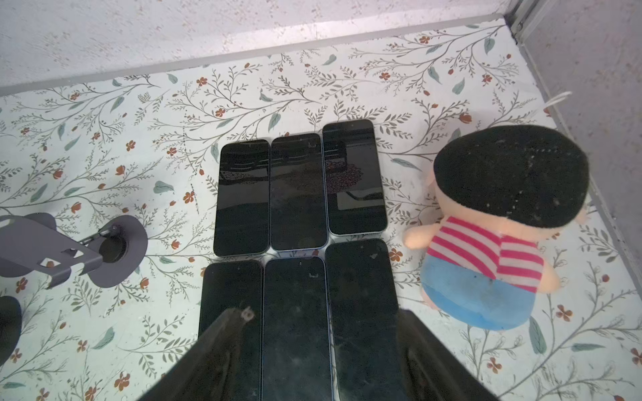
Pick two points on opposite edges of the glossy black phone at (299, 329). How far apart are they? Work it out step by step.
True size ≈ 6.9 cm
Opposite edges: (263, 329), (328, 329)
Size in the image = 328 − 263 = 65 px
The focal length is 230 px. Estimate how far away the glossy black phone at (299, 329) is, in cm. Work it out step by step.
Depth = focal length × true size / size in the image = 230 × 6.9 / 65 = 24.4 cm
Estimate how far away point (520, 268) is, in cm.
17.4
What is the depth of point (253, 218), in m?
0.283
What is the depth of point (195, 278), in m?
0.272
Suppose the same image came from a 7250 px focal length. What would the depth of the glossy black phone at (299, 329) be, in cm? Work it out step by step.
Depth = focal length × true size / size in the image = 7250 × 6.9 / 65 = 769.6 cm
